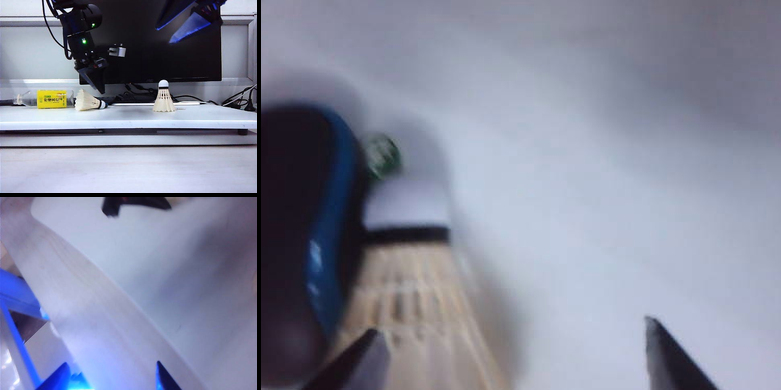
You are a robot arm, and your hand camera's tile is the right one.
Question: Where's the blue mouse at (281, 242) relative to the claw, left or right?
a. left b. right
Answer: a. left

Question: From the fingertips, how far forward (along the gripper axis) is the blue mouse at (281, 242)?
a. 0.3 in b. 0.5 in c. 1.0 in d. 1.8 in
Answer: d. 1.8 in

